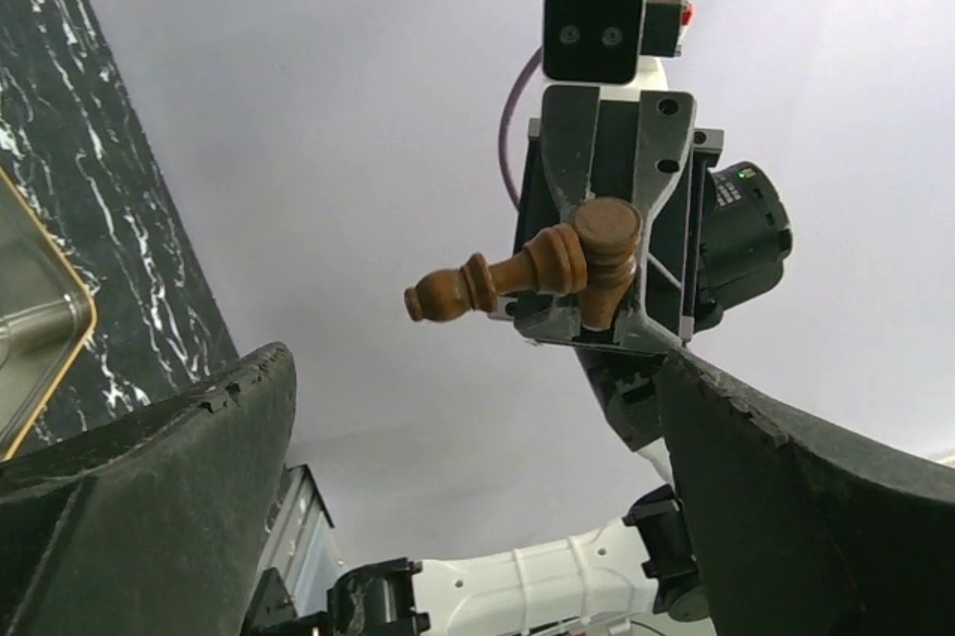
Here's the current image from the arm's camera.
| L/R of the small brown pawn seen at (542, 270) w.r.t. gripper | right |
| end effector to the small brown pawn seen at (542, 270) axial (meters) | 0.02 |
